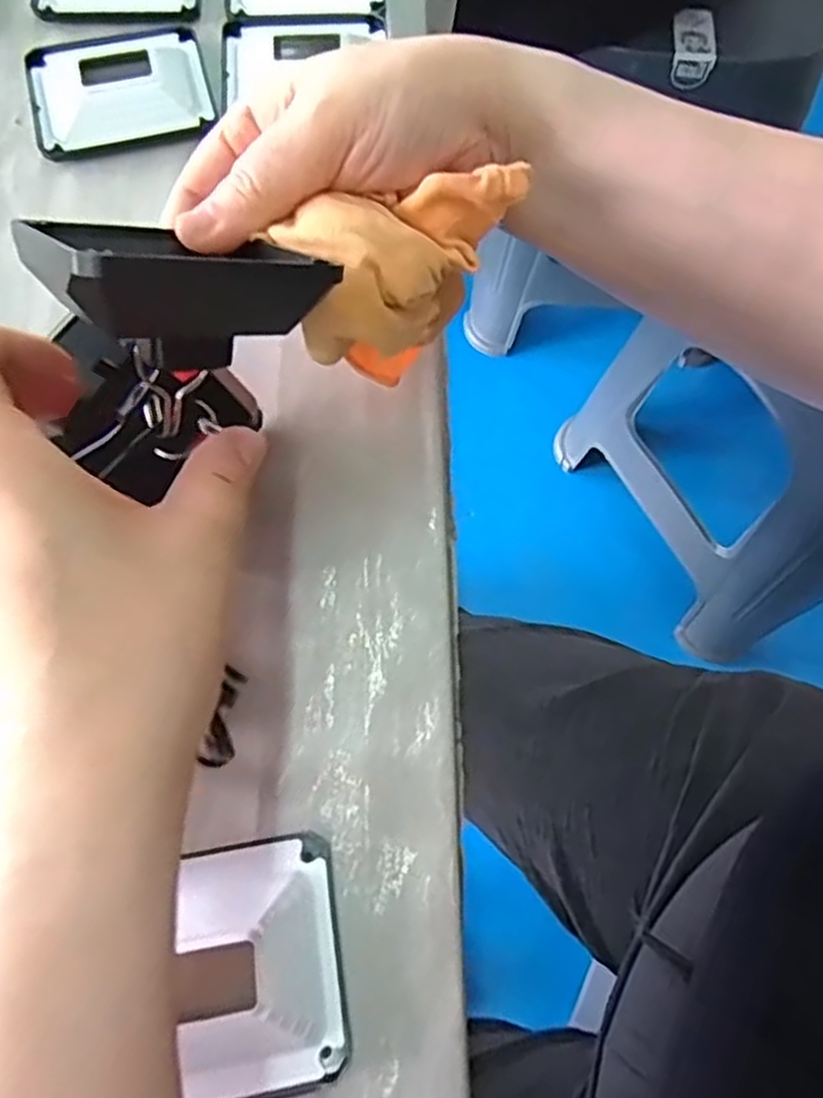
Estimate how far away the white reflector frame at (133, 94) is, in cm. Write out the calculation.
Edges: (31, 108), (207, 80)
Real size ≈ 8.2 cm
Size in pixels = √((207 − 31)² + (108 − 80)²) = 178 px
Focal length ≈ 770 px
Distance = focal length × real size / size in pixels = 770 × 8.2 / 178 = 35.5 cm
